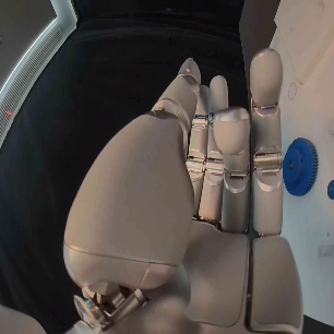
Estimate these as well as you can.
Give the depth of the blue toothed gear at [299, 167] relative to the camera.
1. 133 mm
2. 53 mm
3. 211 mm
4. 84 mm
1
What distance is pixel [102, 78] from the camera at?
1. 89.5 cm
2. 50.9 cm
1
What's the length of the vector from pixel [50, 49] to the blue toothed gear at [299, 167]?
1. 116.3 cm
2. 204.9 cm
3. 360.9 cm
2
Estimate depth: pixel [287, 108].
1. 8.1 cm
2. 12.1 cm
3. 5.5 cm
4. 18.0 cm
4
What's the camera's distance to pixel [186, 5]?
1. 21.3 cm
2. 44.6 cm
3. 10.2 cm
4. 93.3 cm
4
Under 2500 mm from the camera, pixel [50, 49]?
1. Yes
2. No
1
